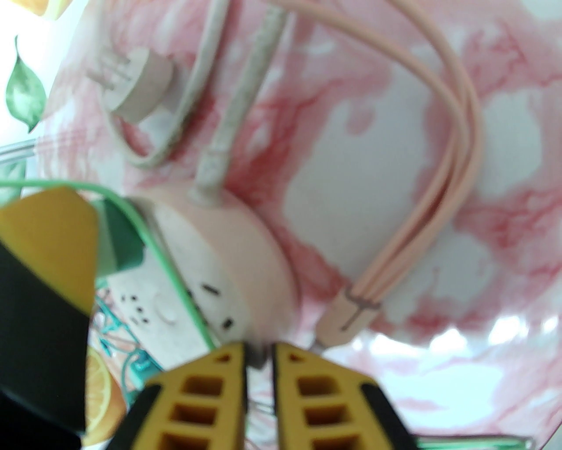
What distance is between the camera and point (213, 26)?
96mm

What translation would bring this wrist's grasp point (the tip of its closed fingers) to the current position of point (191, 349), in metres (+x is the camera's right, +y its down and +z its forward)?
(-0.032, 0.008, 0.022)

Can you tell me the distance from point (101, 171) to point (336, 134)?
0.18m

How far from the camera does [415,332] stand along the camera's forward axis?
3.19 inches

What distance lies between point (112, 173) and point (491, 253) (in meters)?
0.21

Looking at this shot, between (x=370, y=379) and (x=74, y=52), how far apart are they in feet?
1.06

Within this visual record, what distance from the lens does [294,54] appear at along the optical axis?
0.08m

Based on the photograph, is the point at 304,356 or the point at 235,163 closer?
the point at 304,356

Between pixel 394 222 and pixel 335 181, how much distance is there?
2.2cm

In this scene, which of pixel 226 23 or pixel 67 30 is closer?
pixel 226 23

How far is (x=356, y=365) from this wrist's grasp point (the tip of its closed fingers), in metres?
0.04

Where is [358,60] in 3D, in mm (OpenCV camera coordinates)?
(27, -43, 72)

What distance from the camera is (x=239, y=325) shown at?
89mm

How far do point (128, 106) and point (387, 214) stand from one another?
0.354 feet

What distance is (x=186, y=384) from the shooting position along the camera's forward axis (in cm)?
6.6

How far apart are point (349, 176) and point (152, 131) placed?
4.12 inches

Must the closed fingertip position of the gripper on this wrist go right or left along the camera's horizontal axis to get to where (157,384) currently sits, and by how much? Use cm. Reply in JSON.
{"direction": "left", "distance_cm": 2.8}

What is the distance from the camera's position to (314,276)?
101 mm

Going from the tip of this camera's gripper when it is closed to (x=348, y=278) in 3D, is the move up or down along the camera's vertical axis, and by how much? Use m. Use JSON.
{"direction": "up", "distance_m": 0.027}

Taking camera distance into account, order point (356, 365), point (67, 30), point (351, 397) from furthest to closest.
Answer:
point (67, 30)
point (356, 365)
point (351, 397)

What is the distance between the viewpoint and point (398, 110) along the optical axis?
2.74 inches

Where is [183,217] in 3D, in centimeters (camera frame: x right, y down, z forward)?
(-2.5, 0.1, 9.0)

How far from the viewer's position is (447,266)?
0.232 ft

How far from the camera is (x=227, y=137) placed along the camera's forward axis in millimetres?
92

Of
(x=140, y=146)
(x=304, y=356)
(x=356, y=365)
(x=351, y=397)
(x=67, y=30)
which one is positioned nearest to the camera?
(x=351, y=397)

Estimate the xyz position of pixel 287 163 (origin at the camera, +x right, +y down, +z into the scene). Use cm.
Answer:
(0.8, -1.6, 9.6)
